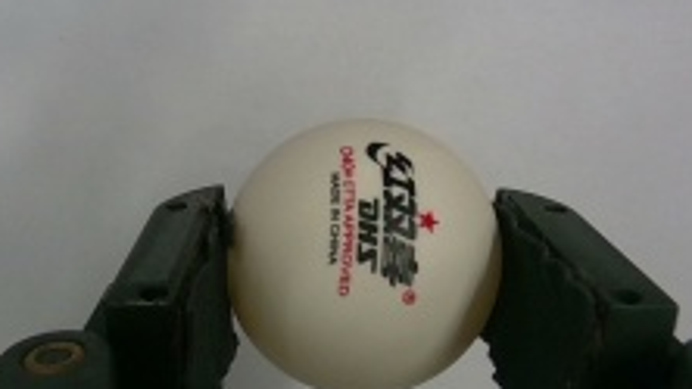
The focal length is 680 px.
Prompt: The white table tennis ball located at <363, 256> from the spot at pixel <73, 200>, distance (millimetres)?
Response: Approximately 118 millimetres

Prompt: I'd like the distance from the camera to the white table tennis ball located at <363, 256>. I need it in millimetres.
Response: Approximately 81 millimetres

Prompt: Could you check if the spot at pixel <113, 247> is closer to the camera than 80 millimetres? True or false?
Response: False

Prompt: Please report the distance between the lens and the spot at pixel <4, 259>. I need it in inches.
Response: Approximately 6.7 inches

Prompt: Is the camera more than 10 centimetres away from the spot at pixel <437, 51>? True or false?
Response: True

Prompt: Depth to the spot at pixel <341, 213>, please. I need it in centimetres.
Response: Approximately 8.3 centimetres

